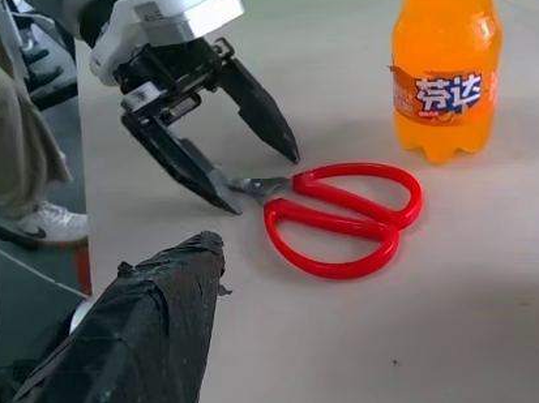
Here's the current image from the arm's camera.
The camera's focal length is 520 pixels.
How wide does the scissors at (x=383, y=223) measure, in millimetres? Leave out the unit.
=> 83
